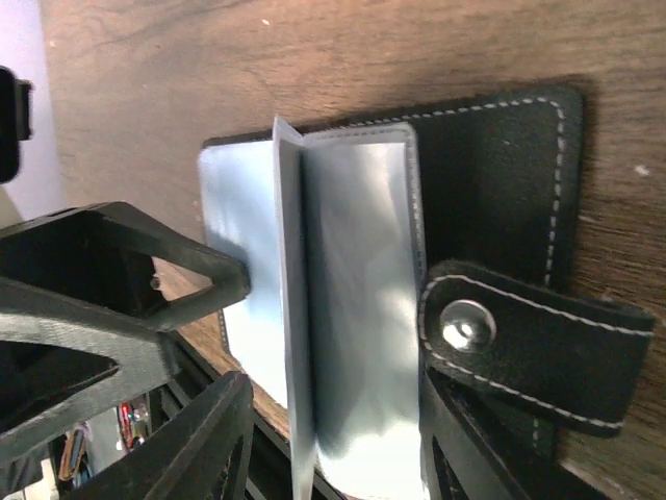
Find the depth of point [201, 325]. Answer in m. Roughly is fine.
The camera is 0.23 metres from point [201, 325].

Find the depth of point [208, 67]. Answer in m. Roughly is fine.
The camera is 0.18 metres from point [208, 67].

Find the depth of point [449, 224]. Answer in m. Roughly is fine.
The camera is 0.10 metres from point [449, 224].

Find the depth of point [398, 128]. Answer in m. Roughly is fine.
The camera is 0.10 metres from point [398, 128].

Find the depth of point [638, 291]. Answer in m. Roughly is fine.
The camera is 0.07 metres from point [638, 291].

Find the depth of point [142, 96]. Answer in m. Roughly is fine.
The camera is 0.25 metres from point [142, 96].

